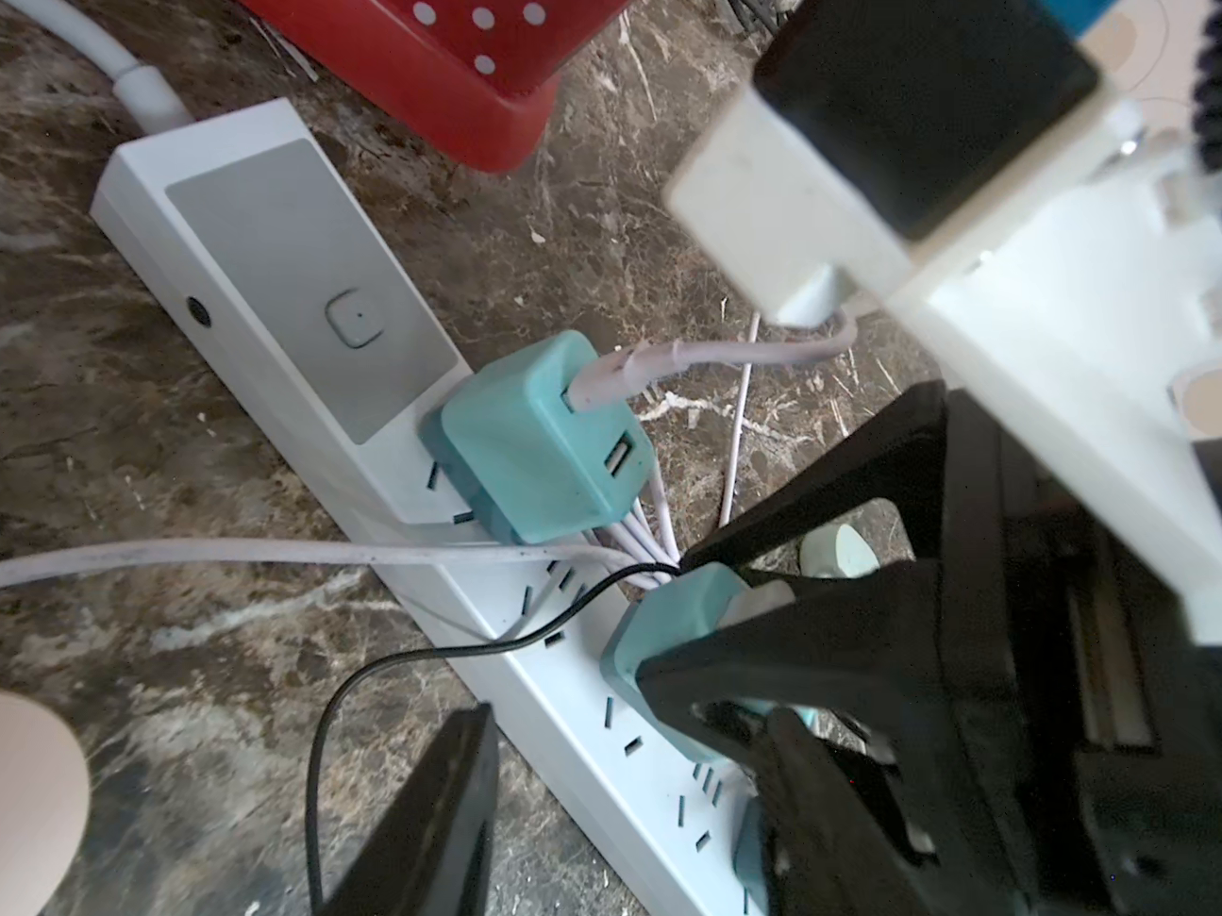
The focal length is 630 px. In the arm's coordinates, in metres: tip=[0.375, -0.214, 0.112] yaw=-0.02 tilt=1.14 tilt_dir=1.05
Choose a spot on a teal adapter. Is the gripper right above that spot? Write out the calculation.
Teal adapter: at (670, 616)
Where the gripper would land: (331, 728)
Gap right in the image: about 0.049 m
Gap up in the image: about 0.023 m
Image right, in the arm's axes = (cos(yaw), sin(yaw)) = (cos(-0.02), sin(-0.02)) = (1.000, -0.020)
Image up, in the arm's axes = (-sin(yaw), cos(yaw)) = (0.020, 1.000)
Move = gap right * image right + gap up * image up = 0.049 * (1.000, -0.020) + 0.023 * (0.020, 1.000) = (0.049, 0.022) m
Goal = tip + move = (0.375, -0.214) + (0.049, 0.022) = (0.424, -0.192) m
Length of the move = sqrt(0.049^2 + 0.022^2) = 0.054 m
Lined up (within 0.02 m)? 0.054 >= 0.02, so no
